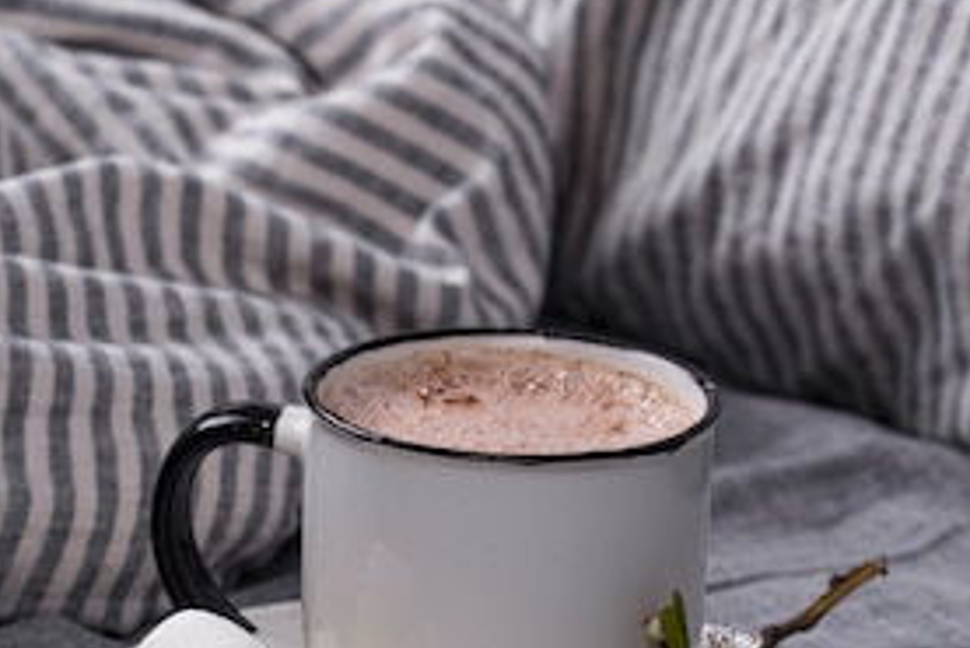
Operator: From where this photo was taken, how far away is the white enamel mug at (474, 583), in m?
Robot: About 0.977 meters.
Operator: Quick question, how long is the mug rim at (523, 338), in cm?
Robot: About 8.6 centimeters.
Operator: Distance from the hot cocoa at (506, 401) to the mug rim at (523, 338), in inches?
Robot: About 1.2 inches.
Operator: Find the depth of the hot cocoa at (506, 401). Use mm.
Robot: About 1008 millimeters.
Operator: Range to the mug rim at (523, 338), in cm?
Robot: About 103.5 centimeters.
